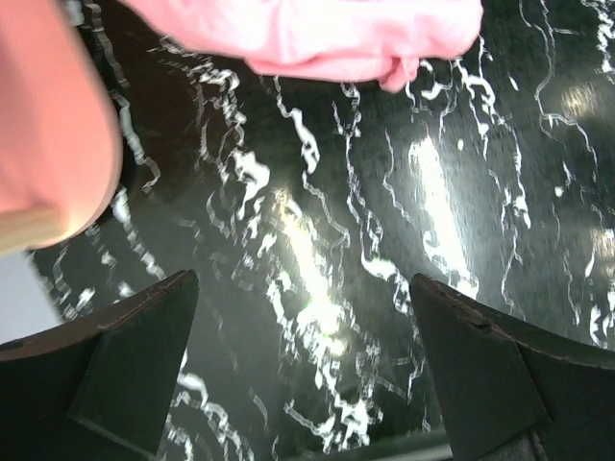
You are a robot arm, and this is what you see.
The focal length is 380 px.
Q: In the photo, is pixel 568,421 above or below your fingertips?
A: Below
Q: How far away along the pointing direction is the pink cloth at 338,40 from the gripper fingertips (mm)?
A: 170 mm
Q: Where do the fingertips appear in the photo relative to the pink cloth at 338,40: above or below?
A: Below
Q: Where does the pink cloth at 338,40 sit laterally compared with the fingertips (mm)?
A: Right by 20 mm
